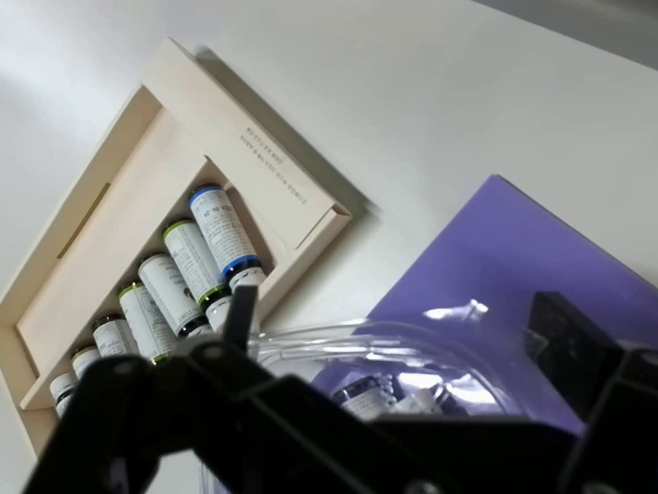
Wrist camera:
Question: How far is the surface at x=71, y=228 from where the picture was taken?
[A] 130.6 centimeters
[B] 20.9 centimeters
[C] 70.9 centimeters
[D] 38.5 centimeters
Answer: D

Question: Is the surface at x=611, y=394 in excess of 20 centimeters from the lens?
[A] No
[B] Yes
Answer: A

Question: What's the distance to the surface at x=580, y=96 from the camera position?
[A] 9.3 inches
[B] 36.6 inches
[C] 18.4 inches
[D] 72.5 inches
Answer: A

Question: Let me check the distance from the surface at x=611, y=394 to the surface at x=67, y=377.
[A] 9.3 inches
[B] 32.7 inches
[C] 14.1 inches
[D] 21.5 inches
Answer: C

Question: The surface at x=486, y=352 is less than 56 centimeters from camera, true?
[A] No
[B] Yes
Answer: B

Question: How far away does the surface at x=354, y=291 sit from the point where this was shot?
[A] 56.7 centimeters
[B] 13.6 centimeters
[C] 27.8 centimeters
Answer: C

